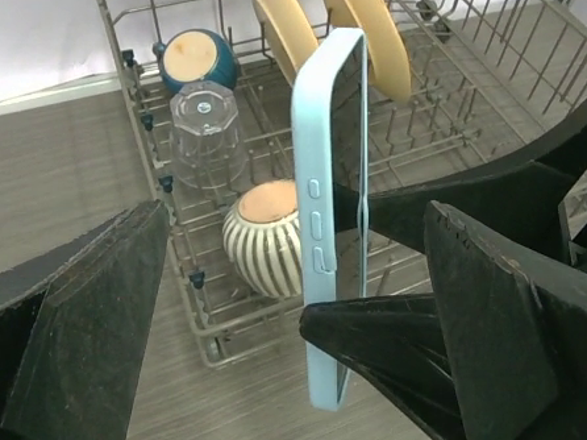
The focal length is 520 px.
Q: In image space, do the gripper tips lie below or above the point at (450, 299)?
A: Above
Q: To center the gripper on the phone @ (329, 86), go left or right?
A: Right
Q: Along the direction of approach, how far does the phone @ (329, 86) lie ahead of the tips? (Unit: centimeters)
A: 4 cm
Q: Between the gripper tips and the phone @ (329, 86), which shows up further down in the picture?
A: The gripper tips
